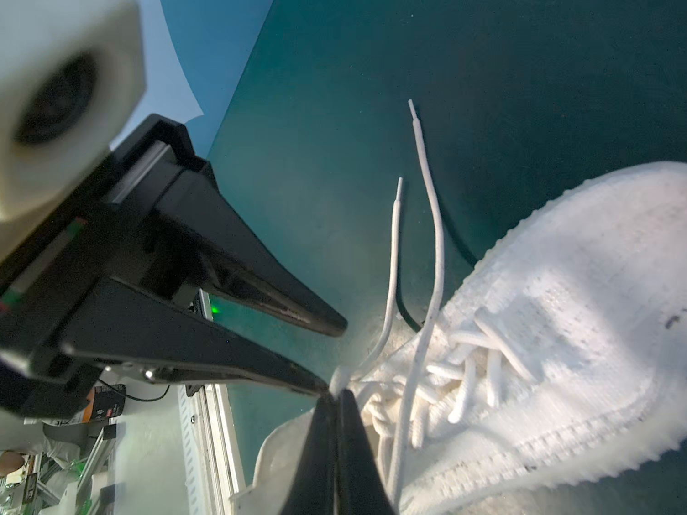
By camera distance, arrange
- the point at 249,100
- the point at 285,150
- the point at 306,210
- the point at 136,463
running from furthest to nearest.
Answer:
the point at 136,463, the point at 249,100, the point at 285,150, the point at 306,210

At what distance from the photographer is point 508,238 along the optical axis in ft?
0.517

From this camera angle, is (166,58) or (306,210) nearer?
(306,210)

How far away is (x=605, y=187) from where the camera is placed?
0.130 metres

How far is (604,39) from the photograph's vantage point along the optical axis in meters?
0.160

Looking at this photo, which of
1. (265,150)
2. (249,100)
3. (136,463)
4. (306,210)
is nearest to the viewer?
(306,210)

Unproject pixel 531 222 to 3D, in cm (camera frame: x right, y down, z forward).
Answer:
(8.9, -1.6, 15.0)

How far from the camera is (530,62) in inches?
7.24

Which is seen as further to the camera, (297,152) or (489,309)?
(297,152)

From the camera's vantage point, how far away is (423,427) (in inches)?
5.65

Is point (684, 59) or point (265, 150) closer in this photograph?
point (684, 59)

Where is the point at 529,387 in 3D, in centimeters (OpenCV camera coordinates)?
(7.7, 5.0, 13.5)

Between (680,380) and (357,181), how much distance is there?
0.218 metres

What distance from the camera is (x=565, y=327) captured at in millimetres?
134

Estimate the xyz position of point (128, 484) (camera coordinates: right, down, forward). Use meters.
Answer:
(-0.424, 0.415, 0.617)

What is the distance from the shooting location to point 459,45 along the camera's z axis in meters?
0.218

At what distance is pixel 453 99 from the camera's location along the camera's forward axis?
217mm

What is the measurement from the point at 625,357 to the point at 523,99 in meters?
0.140

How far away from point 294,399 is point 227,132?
16.89 inches

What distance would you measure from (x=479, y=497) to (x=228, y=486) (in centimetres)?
31.3

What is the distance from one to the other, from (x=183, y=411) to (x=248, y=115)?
0.442 m

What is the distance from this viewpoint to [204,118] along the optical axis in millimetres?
577

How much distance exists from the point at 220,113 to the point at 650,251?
639mm
